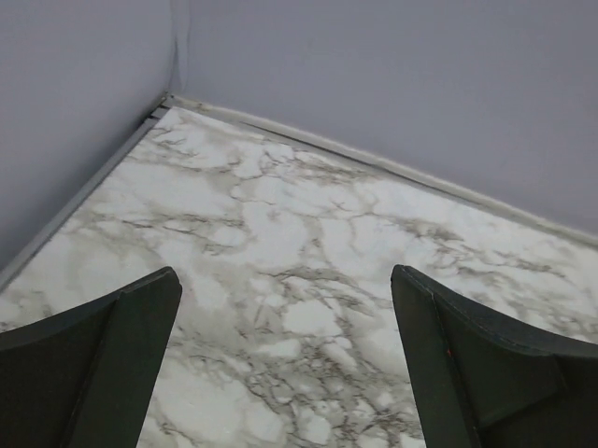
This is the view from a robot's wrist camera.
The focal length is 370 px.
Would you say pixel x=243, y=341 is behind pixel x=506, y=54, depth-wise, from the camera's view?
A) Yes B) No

B) No

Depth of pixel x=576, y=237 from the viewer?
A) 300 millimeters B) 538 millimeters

B) 538 millimeters

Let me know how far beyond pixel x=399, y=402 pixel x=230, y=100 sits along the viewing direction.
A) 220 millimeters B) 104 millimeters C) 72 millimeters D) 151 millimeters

A) 220 millimeters

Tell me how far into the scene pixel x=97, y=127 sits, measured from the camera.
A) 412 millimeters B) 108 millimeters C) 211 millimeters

A) 412 millimeters

